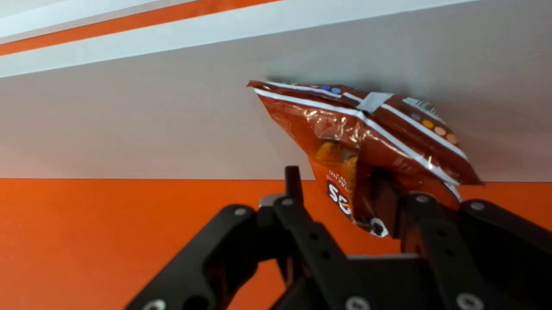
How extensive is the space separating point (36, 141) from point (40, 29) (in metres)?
0.57

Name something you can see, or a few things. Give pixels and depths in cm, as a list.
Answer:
- orange packet (311,116): 16.7 cm
- bottom shelf (129,120): 27.1 cm

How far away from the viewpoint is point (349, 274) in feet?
0.26

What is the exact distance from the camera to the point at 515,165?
241 millimetres

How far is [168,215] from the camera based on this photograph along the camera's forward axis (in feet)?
1.19

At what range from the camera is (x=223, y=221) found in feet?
0.37

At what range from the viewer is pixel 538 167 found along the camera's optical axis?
237 millimetres

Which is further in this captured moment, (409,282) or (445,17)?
(445,17)

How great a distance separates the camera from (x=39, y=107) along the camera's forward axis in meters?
0.27

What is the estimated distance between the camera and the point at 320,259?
86 mm

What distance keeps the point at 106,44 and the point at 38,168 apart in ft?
1.00

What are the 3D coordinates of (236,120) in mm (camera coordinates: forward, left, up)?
(246, 33, 24)

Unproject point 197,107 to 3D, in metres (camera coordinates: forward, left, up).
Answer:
(0.238, 0.061, 0.033)

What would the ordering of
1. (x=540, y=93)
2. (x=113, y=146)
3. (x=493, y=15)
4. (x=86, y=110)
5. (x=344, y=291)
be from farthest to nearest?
(x=113, y=146) > (x=86, y=110) > (x=540, y=93) > (x=493, y=15) > (x=344, y=291)

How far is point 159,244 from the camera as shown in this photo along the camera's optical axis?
350mm

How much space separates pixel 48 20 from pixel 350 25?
2.815 feet

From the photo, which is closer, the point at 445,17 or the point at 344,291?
the point at 344,291

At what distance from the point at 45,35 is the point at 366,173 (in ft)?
2.90
